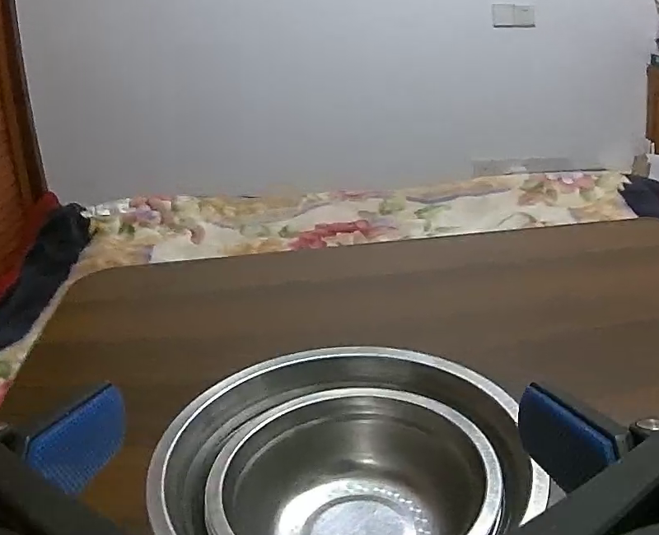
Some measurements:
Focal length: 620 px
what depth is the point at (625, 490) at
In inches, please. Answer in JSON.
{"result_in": 3.0}
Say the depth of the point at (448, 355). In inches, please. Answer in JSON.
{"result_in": 17.5}
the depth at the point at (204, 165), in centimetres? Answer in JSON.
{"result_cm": 224.3}
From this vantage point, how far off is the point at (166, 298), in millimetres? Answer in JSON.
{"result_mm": 562}
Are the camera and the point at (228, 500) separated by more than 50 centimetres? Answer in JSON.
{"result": false}
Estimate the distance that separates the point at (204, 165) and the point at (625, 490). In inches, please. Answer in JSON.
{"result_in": 89.1}
